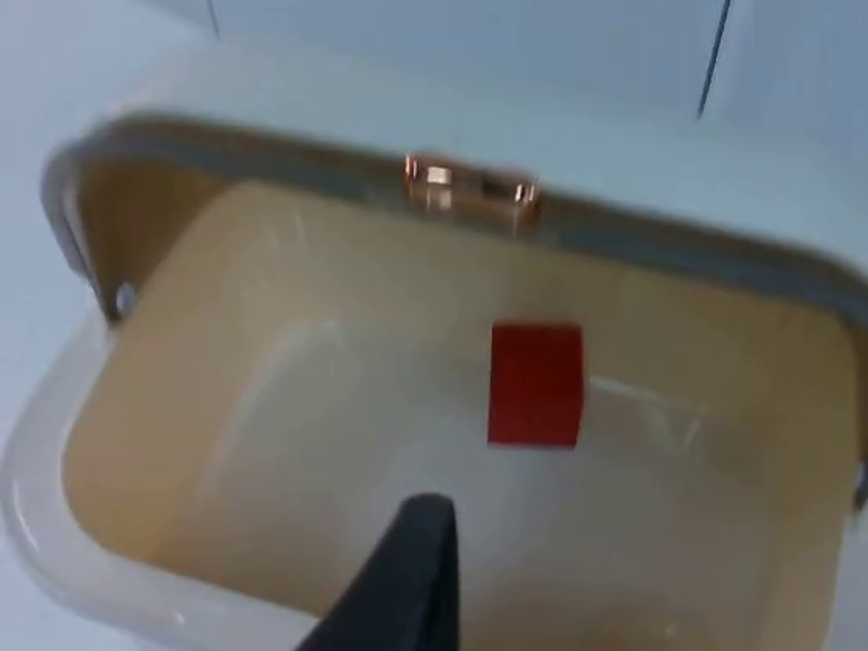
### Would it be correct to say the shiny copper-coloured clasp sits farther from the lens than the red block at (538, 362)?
no

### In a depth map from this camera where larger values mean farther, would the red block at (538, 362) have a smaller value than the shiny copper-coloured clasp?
no

